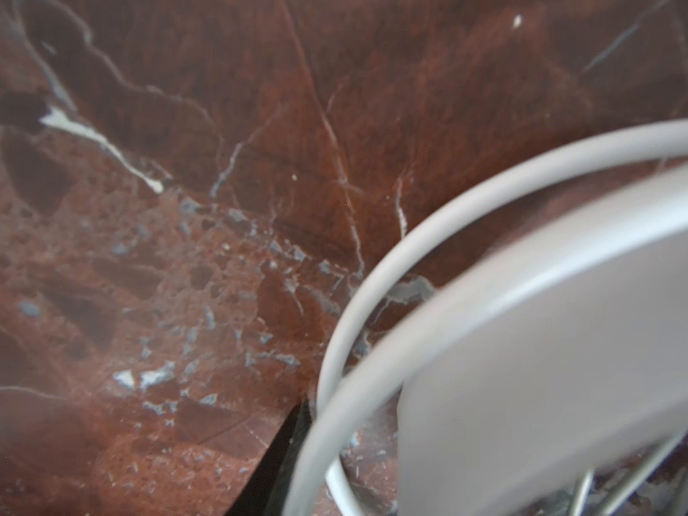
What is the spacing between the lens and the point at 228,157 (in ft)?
0.228

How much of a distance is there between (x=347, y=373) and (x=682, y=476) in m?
0.149

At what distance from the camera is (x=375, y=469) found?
0.352 feet

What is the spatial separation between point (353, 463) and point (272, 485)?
50 millimetres

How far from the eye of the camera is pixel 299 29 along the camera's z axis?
0.061m

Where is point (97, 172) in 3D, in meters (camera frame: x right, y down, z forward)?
(-0.058, -0.019, 0.071)

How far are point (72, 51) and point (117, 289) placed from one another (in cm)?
5.2

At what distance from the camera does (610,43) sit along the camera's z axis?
0.199 feet

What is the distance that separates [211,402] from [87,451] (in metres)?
0.049

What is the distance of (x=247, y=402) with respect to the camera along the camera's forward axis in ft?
0.314

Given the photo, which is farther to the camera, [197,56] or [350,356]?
[350,356]

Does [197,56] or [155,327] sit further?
[155,327]

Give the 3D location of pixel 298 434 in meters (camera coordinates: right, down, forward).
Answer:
(-0.013, 0.049, 0.087)

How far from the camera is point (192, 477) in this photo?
0.108m

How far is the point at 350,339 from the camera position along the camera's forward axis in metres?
0.084

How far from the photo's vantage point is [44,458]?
10.4cm

